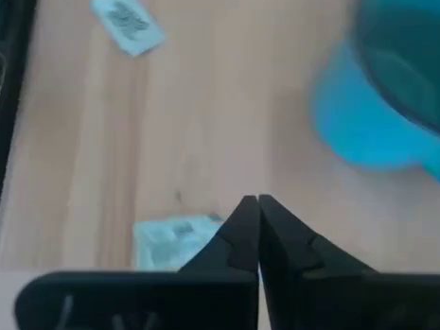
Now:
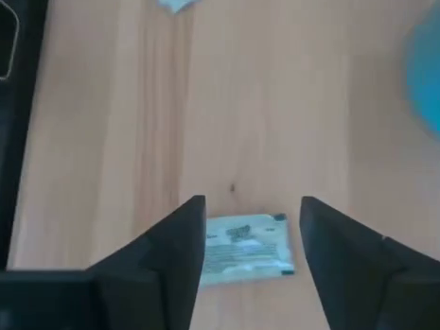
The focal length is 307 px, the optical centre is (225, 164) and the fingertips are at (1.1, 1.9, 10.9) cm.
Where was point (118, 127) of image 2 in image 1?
[88, 147]
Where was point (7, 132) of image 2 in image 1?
out of view
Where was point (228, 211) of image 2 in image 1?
[174, 212]
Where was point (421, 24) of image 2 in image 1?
[318, 70]
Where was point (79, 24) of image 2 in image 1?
[56, 63]
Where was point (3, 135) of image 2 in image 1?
out of view
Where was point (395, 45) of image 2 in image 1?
[303, 86]
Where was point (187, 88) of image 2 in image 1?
[144, 116]
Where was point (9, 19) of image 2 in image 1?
out of view
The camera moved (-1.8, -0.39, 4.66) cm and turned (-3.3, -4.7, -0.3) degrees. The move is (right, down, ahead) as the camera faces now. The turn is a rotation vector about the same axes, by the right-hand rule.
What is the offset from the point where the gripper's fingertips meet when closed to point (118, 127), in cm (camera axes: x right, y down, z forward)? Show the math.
Same point in image 1: (88, 147)
Lens distortion: small
With the camera's turn undone = (88, 147) rotated by (3.3, 4.7, 0.3) degrees = (117, 129)
Parallax in y = 129 - 127 = 2 px, too small to triangulate
Depth by eye ≈ 16.6 cm
Right of the camera = (x - centre x) × depth / focal length = (118 - 225) × 16.6 / 307 = -5.8 cm
Down from the camera = (y - centre y) × depth / focal length = (127 - 164) × 16.6 / 307 = -2.0 cm
From the fingertips = (right, down, depth) - fingertips = (-5.8, -2.0, 16.6) - (1.1, 1.9, 10.9) = (-6.9, -3.9, 5.7) cm
Between the fingers? no
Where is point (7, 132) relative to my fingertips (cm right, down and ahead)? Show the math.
Same point in image 1: out of view, so can't triangulate
Depth by eye ≈ 15.5 cm
Right of the camera = (x - centre x) × depth / focal length = (7 - 225) × 15.5 / 307 = -11.0 cm
Down from the camera = (y - centre y) × depth / focal length = (132 - 164) × 15.5 / 307 = -1.6 cm
From the fingertips = (right, down, depth) - fingertips = (-11.0, -1.6, 15.5) - (1.1, 1.9, 10.9) = (-12.1, -3.5, 4.6) cm
Between the fingers? no
